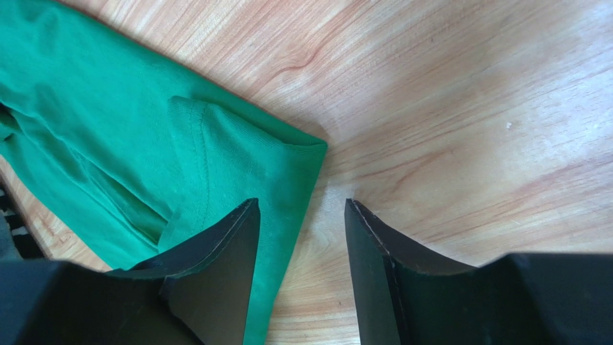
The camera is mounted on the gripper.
The gripper's remaining advance to be level with the green fabric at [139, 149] is 3 inches.
With respect to the gripper tips, the lateral displacement of the green fabric is 4 inches left.
